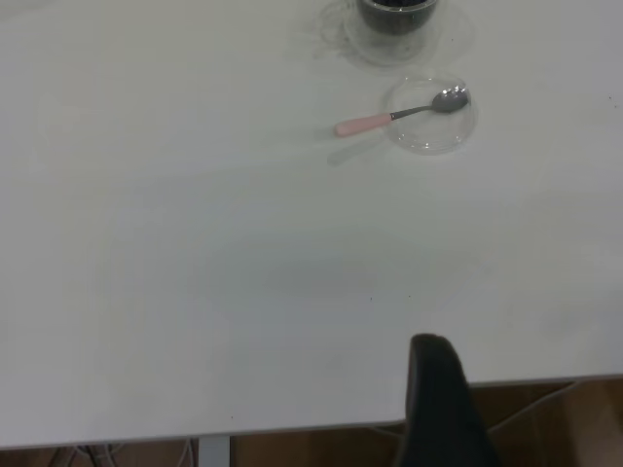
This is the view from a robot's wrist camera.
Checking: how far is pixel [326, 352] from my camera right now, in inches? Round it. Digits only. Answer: 19
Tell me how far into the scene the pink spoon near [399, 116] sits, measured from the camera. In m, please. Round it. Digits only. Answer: 0.56
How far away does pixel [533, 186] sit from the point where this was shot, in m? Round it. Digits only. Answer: 0.53
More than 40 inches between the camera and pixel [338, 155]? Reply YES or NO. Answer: NO
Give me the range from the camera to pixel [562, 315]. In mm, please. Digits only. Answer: 481
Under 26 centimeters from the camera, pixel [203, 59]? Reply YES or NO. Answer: NO
